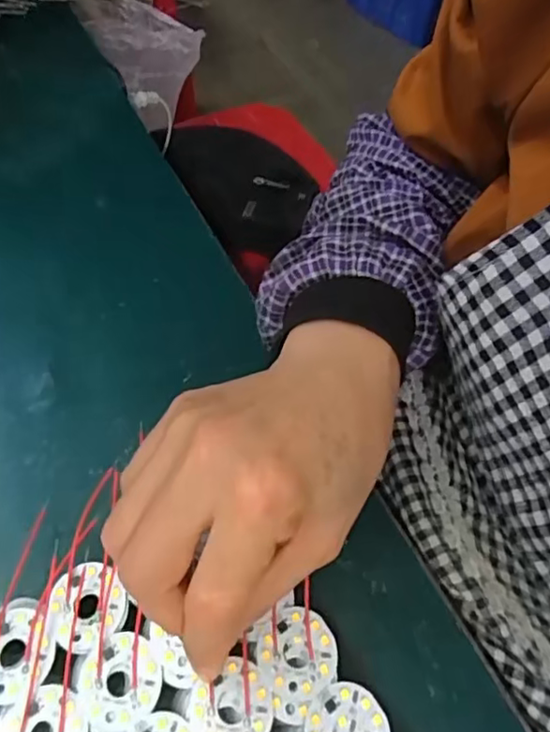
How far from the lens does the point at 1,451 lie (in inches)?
11.95

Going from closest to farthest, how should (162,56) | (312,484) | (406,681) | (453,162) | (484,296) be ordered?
(312,484), (484,296), (406,681), (453,162), (162,56)

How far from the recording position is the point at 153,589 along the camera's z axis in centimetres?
21.8

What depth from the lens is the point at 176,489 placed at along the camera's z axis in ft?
0.69

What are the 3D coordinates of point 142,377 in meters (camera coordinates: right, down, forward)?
(-0.076, 0.004, 0.334)

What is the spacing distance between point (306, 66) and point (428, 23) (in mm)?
375

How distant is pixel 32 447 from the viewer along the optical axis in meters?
0.31

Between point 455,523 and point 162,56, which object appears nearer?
point 455,523

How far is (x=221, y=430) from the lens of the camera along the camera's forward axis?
0.699 ft

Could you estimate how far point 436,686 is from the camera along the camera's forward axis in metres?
0.27

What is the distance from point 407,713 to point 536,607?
8.7 cm

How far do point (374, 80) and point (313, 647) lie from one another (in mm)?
1808

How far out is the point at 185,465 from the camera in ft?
0.69

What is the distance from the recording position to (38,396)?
1.047ft

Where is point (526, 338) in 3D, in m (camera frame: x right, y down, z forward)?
(0.094, -0.013, 0.227)

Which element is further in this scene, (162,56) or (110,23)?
(162,56)

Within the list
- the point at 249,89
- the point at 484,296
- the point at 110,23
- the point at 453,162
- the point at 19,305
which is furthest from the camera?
the point at 249,89

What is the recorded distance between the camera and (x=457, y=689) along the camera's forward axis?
0.27 meters

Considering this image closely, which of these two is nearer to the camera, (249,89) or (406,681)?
(406,681)

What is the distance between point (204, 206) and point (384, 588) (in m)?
0.46

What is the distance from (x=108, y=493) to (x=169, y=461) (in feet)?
0.27

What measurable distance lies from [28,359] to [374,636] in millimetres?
225

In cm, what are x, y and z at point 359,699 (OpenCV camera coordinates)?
(3.1, 12.4, 25.0)
